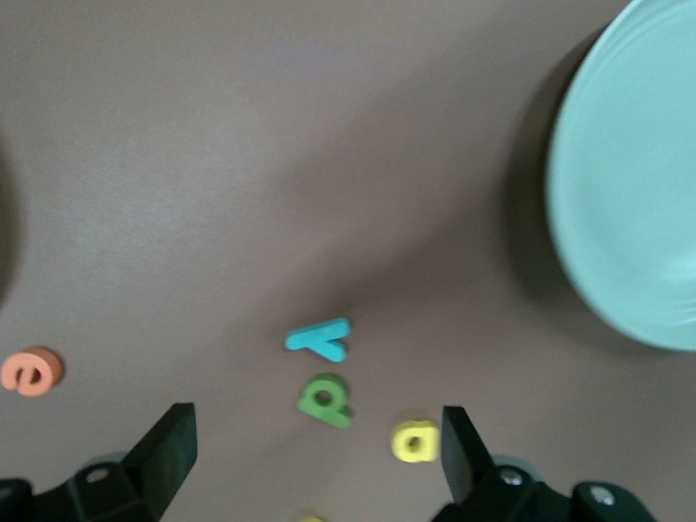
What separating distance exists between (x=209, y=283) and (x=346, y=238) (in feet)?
0.259

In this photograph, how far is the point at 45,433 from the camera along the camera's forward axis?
0.795 ft

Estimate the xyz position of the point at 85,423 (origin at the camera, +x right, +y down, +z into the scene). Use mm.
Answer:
(-155, 94, 243)

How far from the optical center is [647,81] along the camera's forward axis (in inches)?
8.56

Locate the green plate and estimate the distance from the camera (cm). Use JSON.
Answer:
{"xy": [636, 184], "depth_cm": 22.9}

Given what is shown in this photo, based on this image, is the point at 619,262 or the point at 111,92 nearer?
the point at 111,92

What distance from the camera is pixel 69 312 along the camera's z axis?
22.8 cm

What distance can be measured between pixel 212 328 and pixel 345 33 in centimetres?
17.1

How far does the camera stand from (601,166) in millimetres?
225

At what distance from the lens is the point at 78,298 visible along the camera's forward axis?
227 mm

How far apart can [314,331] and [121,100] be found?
154 mm

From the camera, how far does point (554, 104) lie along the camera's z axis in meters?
0.221

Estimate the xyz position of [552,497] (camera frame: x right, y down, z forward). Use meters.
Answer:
(0.050, 0.058, 0.104)

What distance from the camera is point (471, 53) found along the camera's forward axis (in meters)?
0.213

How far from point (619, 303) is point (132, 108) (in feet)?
0.911

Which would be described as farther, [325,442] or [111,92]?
[325,442]

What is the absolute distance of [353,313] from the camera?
0.787 ft
